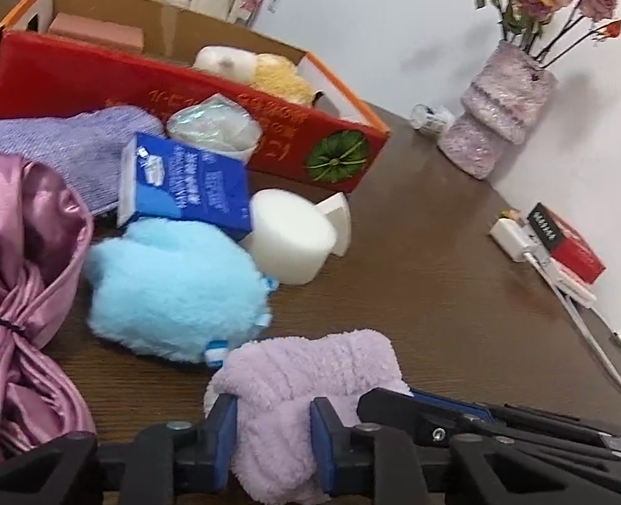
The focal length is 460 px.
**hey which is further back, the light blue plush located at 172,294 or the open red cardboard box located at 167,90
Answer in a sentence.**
Looking at the light blue plush located at 172,294 and the open red cardboard box located at 167,90, the one further back is the open red cardboard box.

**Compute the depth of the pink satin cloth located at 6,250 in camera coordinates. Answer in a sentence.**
The depth of the pink satin cloth located at 6,250 is 13.0 centimetres.

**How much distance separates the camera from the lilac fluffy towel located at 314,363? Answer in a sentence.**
Along the camera's viewing axis, the lilac fluffy towel located at 314,363 is 15.8 centimetres out.

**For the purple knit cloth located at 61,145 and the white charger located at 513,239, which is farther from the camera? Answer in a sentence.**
Between the white charger located at 513,239 and the purple knit cloth located at 61,145, the one that lies farther from the camera is the white charger.

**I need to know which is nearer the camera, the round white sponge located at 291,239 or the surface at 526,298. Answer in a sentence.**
Of the surface at 526,298 and the round white sponge located at 291,239, the one nearer the lens is the round white sponge located at 291,239.

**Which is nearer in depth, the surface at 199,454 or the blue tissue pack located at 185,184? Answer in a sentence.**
From the camera's viewpoint, the closer of the surface at 199,454 and the blue tissue pack located at 185,184 is the surface at 199,454.

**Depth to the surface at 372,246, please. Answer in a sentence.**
As far as I can tell, the surface at 372,246 is 37.5 centimetres from the camera.

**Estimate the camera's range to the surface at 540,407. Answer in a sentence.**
As far as I can tell, the surface at 540,407 is 32.3 centimetres from the camera.

